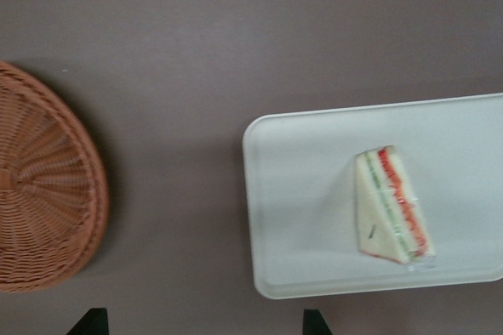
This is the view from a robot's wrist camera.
- the tray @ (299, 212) lateral offset relative to the gripper: 10.4 centimeters to the right
- the tray depth along approach from the gripper tips: 29.1 centimeters
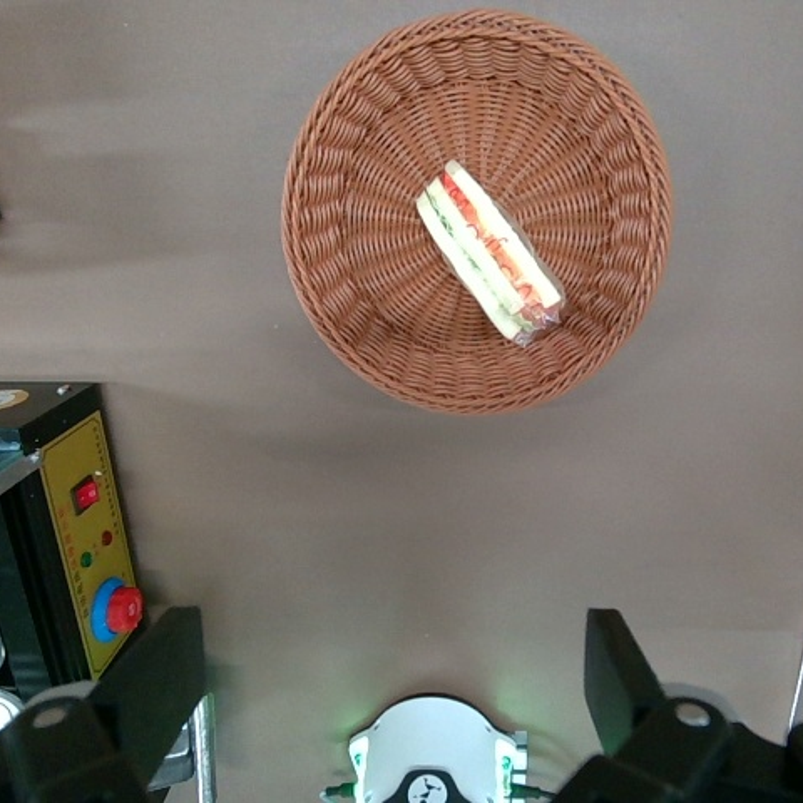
- the sandwich lateral offset relative to the gripper: 4.3 centimeters to the right
- the sandwich depth along approach from the gripper tips: 31.5 centimeters
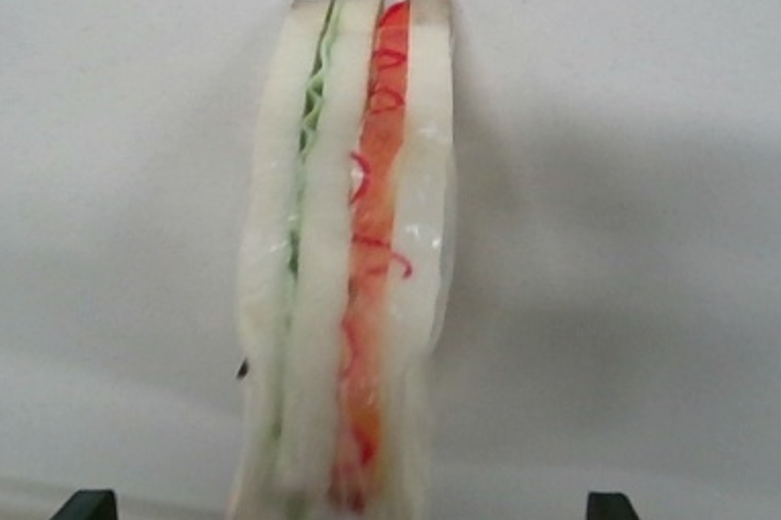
- the sandwich @ (345, 270) lateral offset relative to the gripper: 0.5 centimeters to the left
- the cream tray @ (739, 158) depth along approach from the gripper tips: 8.6 centimeters
